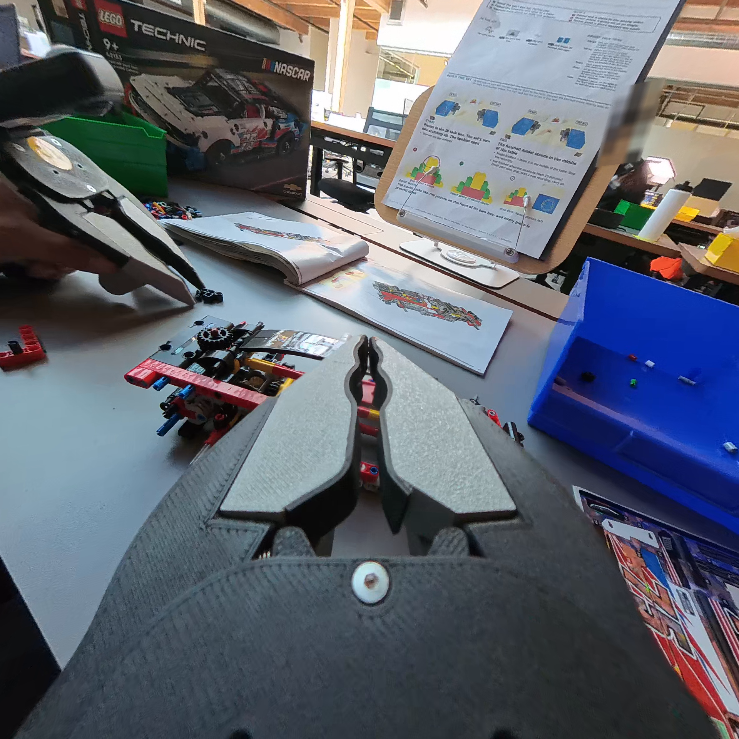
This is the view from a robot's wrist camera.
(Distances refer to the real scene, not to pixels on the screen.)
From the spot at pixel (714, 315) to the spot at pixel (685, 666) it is 400 millimetres.
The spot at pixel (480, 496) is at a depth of 67 millimetres.
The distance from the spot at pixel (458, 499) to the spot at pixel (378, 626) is 30 millimetres.
